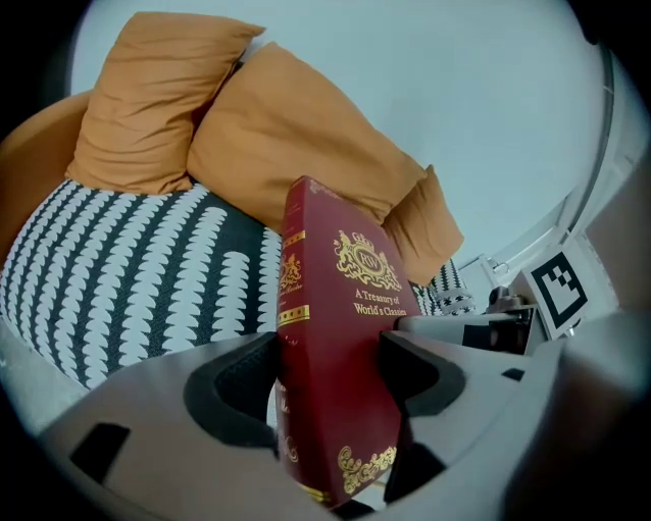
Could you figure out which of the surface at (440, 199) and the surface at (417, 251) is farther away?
surface at (417, 251)

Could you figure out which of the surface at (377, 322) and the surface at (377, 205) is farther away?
surface at (377, 205)

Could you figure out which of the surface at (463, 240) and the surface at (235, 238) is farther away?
surface at (463, 240)

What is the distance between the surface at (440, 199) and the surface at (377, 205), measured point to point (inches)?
12.0

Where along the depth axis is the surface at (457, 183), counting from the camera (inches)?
21.8

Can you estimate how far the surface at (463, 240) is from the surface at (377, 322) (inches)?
35.5

